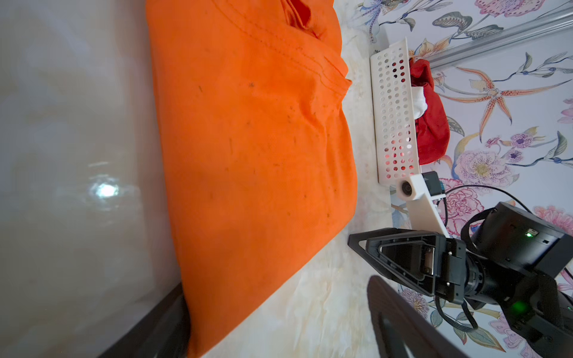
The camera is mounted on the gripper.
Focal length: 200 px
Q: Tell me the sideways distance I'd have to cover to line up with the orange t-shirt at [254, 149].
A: Roughly 16 millimetres left.
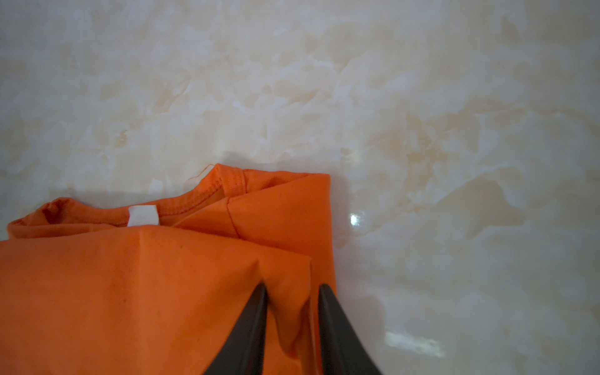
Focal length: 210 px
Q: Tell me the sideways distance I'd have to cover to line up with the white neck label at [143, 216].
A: Roughly 102 millimetres left.
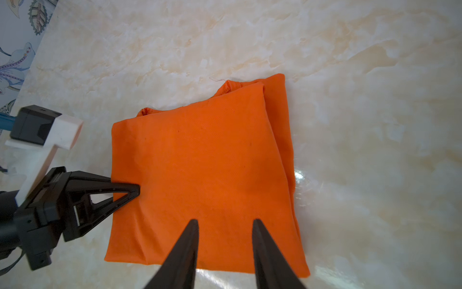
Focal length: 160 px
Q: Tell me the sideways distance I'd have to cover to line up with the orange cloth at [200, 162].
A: Roughly 34 millimetres left.
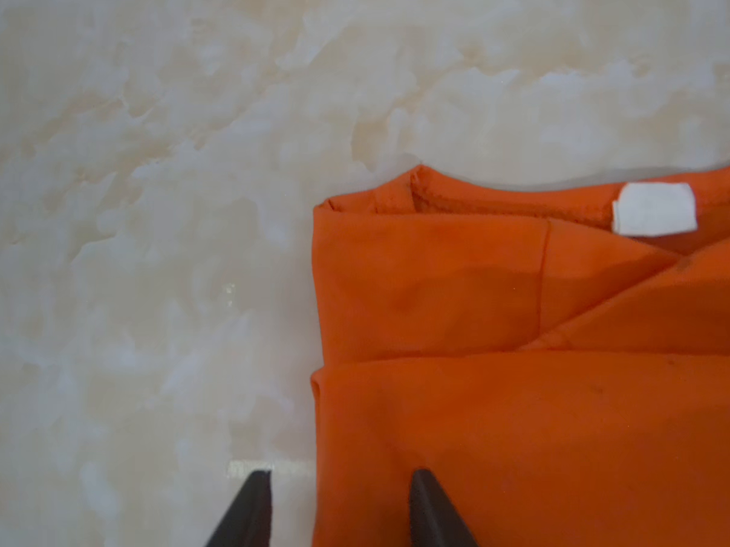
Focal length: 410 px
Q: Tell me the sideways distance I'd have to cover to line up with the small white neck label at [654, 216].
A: Roughly 109 millimetres right.
